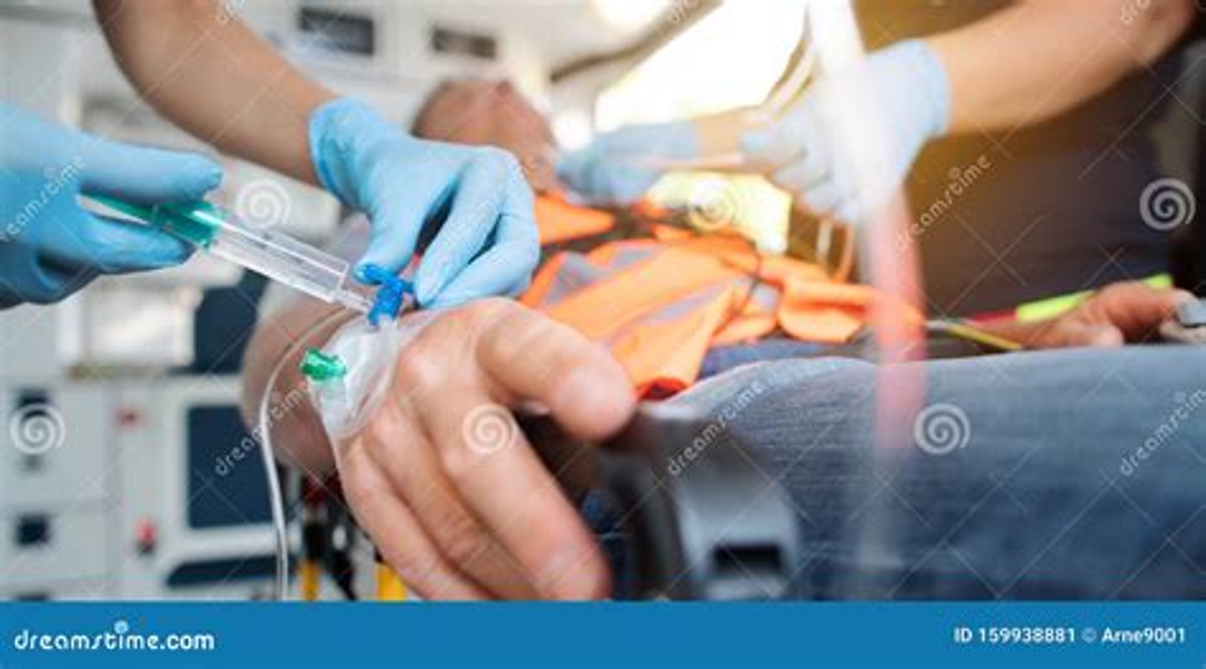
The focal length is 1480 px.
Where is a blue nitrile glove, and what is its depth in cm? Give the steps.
Location: (428, 202)
Edges: (311, 120), (530, 275)
Size in the image = sqrt((530 - 311)^2 + (275 - 120)^2) = 268 px
Real size ≈ 13.0 cm
Depth = focal length * real size / size in the image = 1480 * 13.0 / 268 = 71.8 cm
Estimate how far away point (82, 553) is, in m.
0.770
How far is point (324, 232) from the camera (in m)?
0.757
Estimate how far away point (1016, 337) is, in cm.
76.0
